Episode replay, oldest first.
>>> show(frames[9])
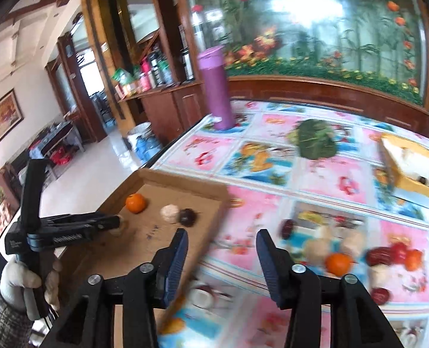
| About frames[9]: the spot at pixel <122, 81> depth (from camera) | 61.6 inches |
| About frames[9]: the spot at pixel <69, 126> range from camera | 104.0 inches |
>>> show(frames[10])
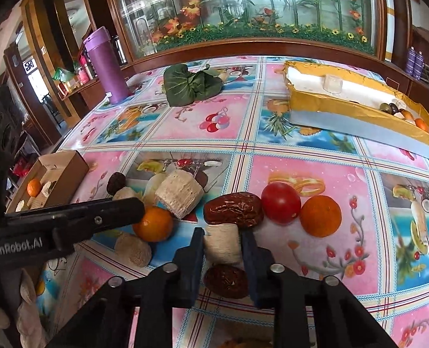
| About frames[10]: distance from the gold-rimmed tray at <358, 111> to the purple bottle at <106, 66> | 20.0 inches |
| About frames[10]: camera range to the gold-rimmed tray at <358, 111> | 5.8 inches |
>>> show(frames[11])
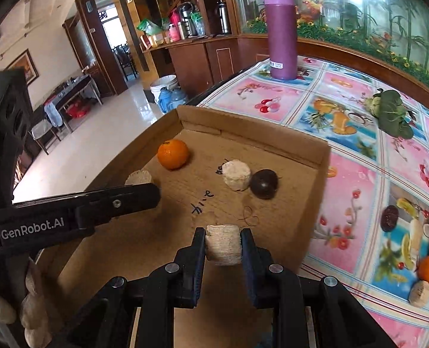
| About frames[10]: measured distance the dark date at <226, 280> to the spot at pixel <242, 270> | 0.5 inches |
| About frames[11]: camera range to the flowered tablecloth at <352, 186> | 6.1 inches |
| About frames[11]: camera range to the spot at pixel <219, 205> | 6.6 inches |
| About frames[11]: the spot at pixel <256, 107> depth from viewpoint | 10.8 inches |
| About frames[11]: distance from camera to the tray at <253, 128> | 7.6 inches |
